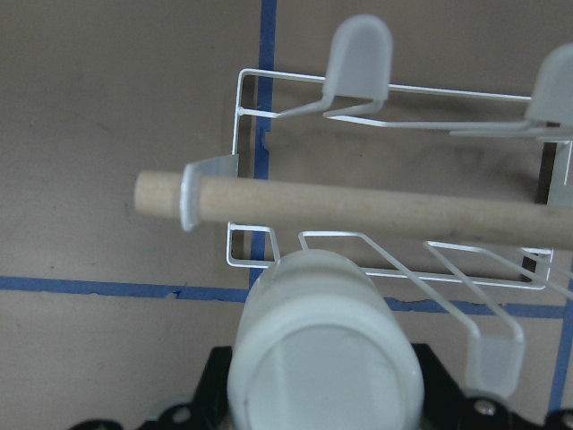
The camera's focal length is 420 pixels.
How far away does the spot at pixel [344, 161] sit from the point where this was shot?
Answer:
Approximately 289 millimetres
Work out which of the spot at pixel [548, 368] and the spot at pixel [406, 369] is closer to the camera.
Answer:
The spot at pixel [406, 369]
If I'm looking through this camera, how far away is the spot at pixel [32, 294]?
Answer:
Approximately 300 millimetres
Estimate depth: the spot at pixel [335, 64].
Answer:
Approximately 129 millimetres
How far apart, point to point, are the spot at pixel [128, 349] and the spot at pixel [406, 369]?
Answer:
Approximately 239 millimetres
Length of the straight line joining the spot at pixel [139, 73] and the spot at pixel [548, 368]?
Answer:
Approximately 370 millimetres
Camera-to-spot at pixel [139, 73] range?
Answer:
Approximately 278 millimetres
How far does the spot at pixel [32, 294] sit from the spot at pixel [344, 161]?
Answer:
Approximately 243 millimetres
